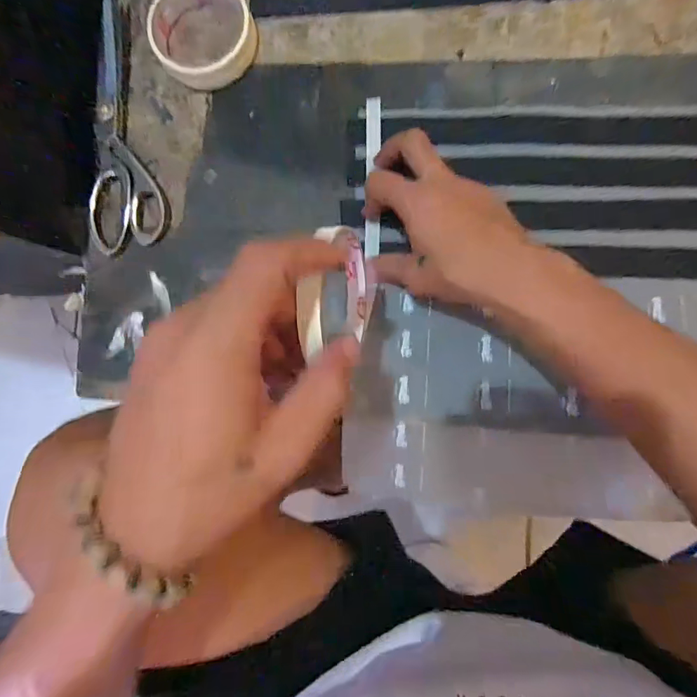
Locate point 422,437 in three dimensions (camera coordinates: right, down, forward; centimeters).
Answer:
(5.8, 6.9, 35.7)

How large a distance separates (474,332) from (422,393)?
2.50 inches

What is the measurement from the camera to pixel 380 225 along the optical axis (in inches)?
14.56

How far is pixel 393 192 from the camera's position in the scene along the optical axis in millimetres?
312

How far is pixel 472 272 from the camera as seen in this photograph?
0.287 metres

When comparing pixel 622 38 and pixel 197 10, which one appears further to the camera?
pixel 197 10

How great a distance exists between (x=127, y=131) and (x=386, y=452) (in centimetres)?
35.9

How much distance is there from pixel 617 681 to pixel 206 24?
0.567 m

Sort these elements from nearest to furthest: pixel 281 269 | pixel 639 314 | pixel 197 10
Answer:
1. pixel 281 269
2. pixel 639 314
3. pixel 197 10

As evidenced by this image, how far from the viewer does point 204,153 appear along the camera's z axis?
39.2 cm

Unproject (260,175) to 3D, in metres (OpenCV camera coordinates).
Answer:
(-0.077, -0.153, 0.384)

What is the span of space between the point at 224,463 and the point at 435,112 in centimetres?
33.9

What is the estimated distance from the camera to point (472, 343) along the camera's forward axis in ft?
1.159

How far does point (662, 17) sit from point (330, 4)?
277 millimetres

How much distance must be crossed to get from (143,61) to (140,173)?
0.109m

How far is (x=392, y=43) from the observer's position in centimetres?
37.5

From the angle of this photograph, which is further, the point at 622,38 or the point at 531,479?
the point at 531,479

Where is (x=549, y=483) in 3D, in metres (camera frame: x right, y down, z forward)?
(0.309, 0.206, 0.705)

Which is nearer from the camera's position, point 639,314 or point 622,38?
point 639,314

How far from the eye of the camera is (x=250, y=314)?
16.5 centimetres

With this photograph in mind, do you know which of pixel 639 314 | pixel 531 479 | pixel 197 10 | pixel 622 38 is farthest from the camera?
pixel 531 479

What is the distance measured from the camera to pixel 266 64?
383 millimetres

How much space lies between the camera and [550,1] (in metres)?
0.362
